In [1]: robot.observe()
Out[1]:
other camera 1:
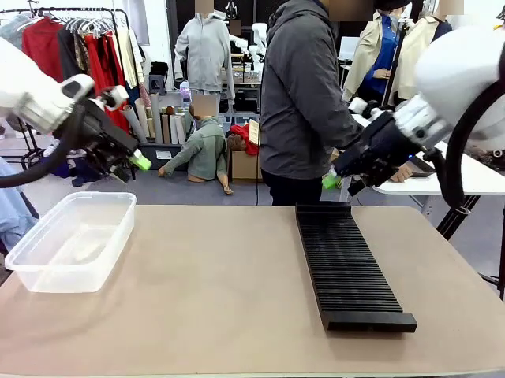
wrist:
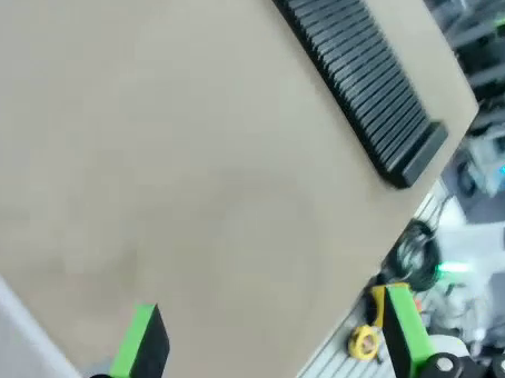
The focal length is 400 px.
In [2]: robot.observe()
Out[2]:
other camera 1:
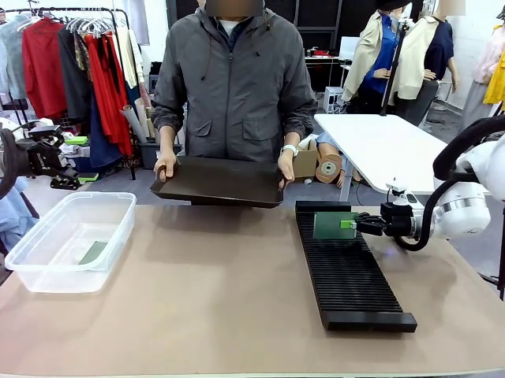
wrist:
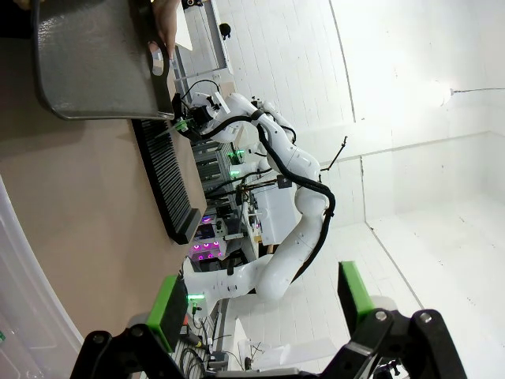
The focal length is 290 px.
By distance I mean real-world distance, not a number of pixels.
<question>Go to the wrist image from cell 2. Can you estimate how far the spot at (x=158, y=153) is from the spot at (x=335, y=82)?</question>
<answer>About 148.6 inches apart.</answer>
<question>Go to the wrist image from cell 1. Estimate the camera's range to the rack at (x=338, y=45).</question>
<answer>About 23.0 inches.</answer>
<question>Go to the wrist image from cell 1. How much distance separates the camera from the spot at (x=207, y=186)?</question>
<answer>Its depth is about 18.3 inches.</answer>
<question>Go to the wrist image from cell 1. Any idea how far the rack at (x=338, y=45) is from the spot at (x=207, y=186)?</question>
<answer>roughly 12.2 inches</answer>
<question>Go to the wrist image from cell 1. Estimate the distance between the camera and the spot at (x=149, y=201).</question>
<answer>Approximately 16.8 inches.</answer>
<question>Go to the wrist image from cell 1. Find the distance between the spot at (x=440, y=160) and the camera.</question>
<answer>28.4 inches, roughly.</answer>
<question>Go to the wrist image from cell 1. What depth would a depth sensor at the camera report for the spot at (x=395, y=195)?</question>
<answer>Its depth is about 25.1 inches.</answer>
